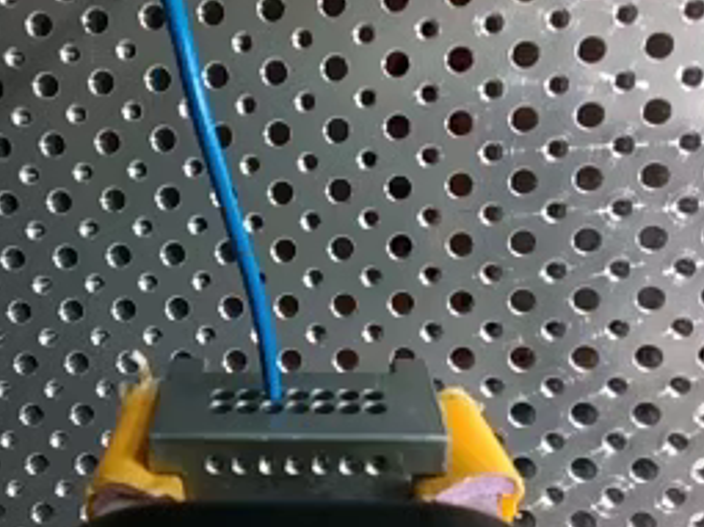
Along the viewing direction, how far away is the surface at x=445, y=382? Answer in centimetres. Just the number.
Answer:
29.3
Which is further into the scene, the perforated table at x=594, y=219 or the connector at x=299, y=426?
Answer:
perforated table
How far from the camera would you say the surface at x=633, y=125 is? Answer in centimetres. Just the number.
Answer:
27.4
camera to the surface at x=305, y=164 distance pls
Answer in centimetres. Just the number.
Answer:
28.7
Find the depth of the surface at x=639, y=255. Answer in centimetres. Just the number.
Answer:
28.1
Please report the distance between the lens and the surface at x=434, y=230. Answer in centimetres. Just the number.
Answer:
28.4
From the camera, how far is the surface at x=658, y=216? Answer in centimetres. Just the number.
Answer:
27.9
Give me the range from the camera to the surface at x=208, y=484. Answer in centimetres. Just the number.
Answer:
11.2
